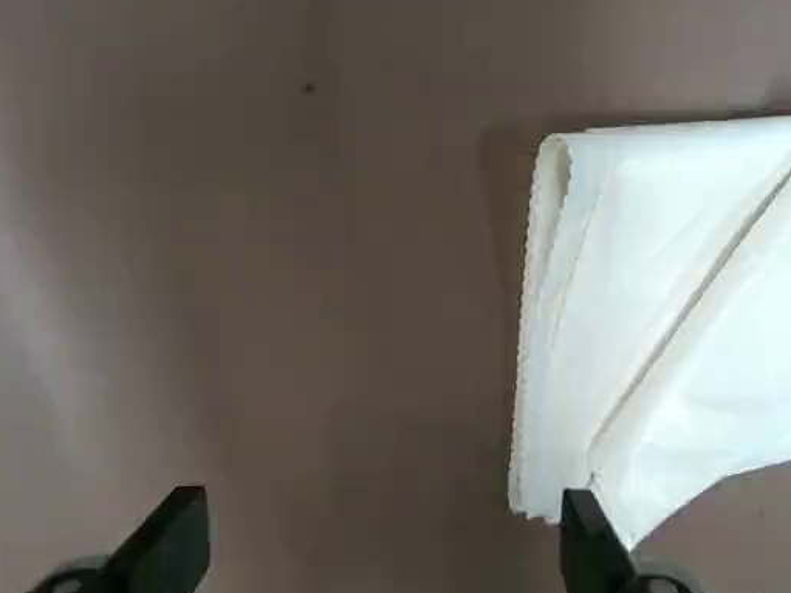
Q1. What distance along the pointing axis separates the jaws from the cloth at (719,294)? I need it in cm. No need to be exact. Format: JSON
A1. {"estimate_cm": 20}

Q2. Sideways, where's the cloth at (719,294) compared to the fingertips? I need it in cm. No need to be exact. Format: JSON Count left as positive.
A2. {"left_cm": -18}

